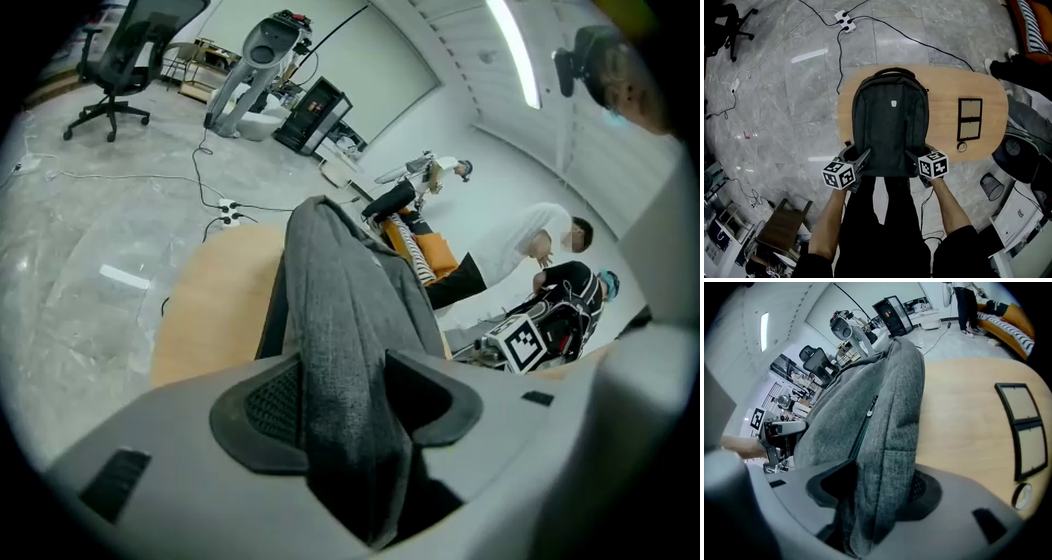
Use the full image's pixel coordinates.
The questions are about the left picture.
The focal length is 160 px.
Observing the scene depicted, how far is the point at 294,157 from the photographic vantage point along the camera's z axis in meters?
1.731

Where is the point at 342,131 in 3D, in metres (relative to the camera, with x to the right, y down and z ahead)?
(-0.091, -2.296, 2.130)

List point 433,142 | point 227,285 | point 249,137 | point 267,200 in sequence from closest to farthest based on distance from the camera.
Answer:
point 227,285 < point 267,200 < point 249,137 < point 433,142

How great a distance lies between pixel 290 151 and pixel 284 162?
1.586 feet

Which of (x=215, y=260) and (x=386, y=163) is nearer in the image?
(x=215, y=260)

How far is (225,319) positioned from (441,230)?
100.22 inches

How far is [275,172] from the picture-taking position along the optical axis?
4.129 feet

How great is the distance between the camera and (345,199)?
212.1cm

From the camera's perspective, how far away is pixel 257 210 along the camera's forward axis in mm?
902

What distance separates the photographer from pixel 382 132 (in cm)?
217.7

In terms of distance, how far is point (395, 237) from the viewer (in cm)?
191.8

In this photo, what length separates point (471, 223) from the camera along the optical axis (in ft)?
5.962

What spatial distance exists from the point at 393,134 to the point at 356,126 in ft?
1.981

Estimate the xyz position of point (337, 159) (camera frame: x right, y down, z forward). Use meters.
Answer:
(-0.153, -1.586, 1.987)

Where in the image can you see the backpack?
(340, 319)

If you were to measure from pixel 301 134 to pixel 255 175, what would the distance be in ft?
4.293

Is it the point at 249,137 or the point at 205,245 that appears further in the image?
the point at 249,137

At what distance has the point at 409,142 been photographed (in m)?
2.133
